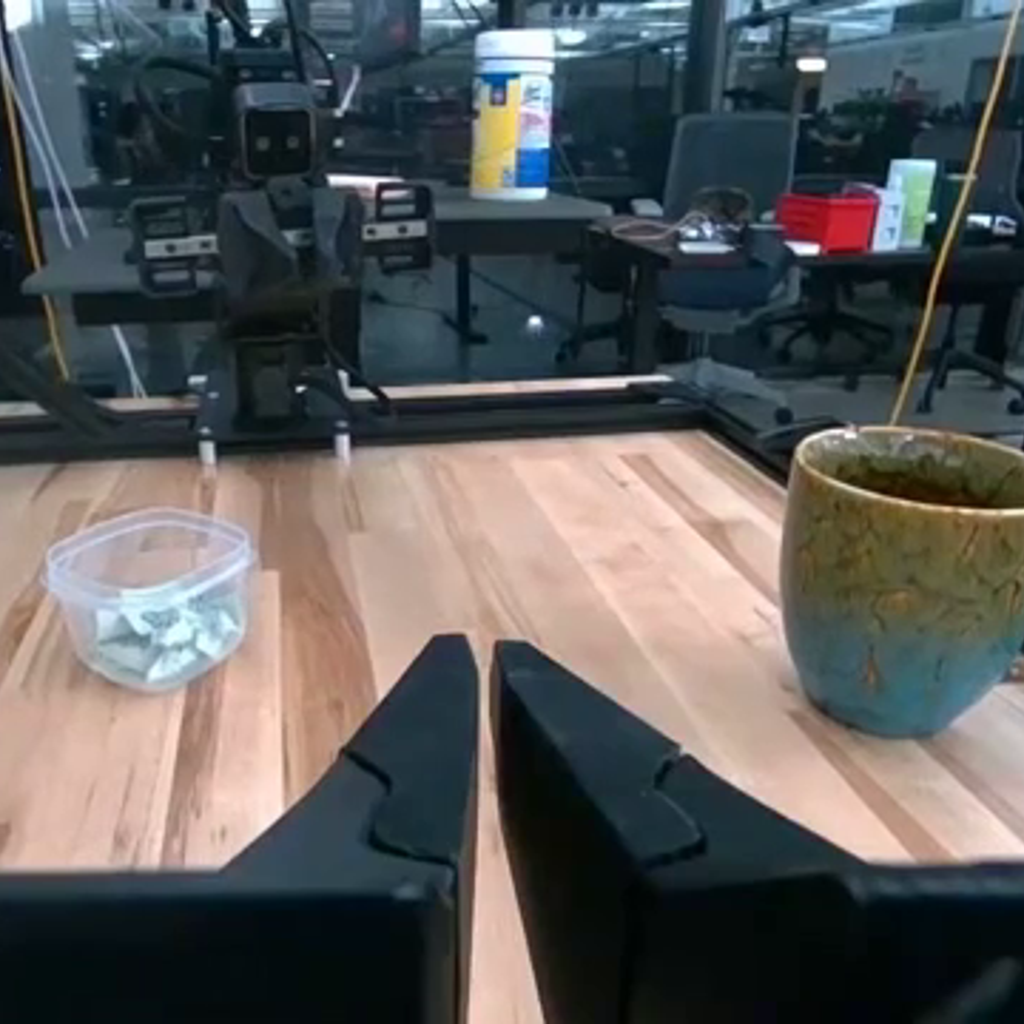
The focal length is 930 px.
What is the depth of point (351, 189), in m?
0.556
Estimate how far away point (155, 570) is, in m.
0.463
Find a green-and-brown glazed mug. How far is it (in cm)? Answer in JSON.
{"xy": [931, 530], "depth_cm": 33.7}
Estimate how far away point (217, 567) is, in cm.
42.3
